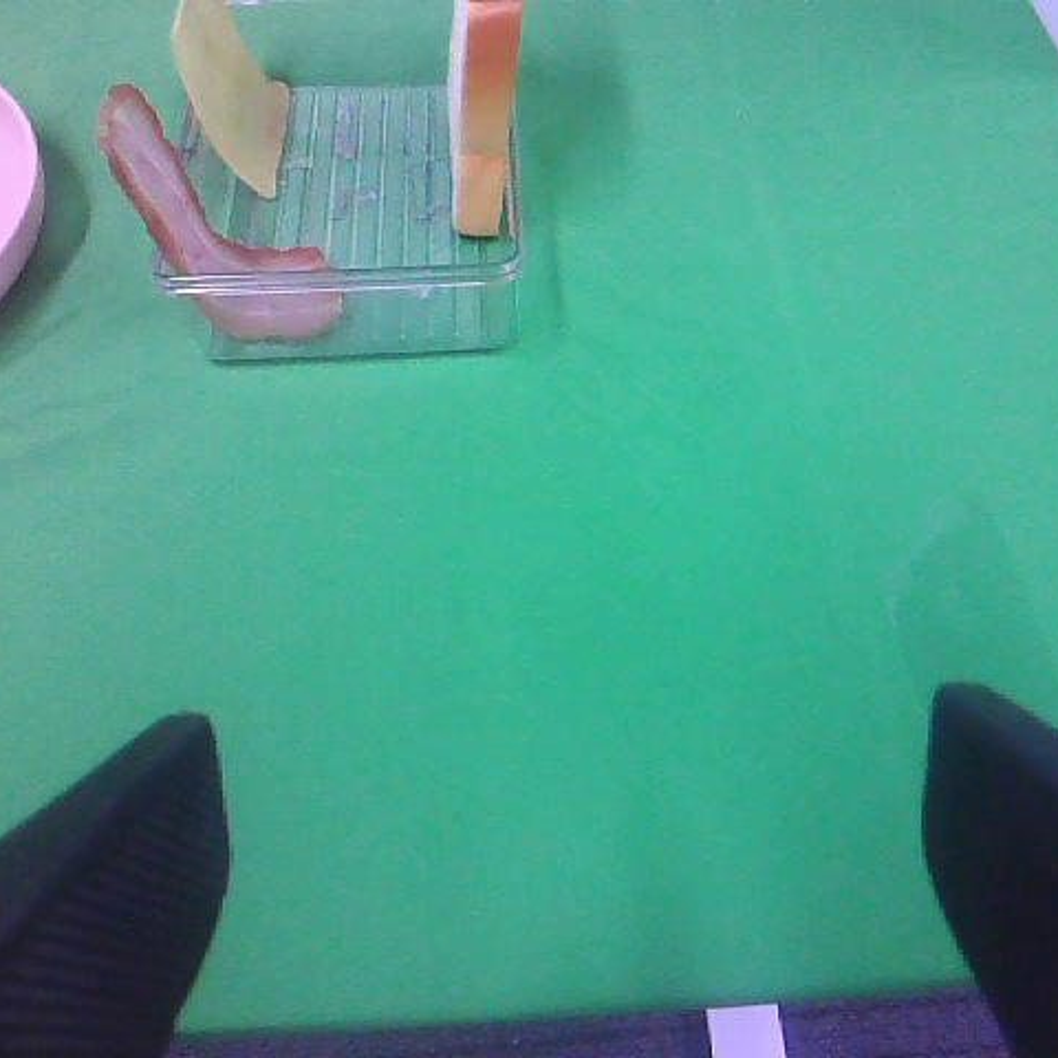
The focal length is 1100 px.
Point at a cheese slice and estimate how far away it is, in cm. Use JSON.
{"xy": [486, 31], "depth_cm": 38.6}
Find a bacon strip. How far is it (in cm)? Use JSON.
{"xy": [148, 166], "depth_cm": 39.1}
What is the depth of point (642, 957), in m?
0.313
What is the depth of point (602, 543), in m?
0.390
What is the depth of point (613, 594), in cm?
37.9
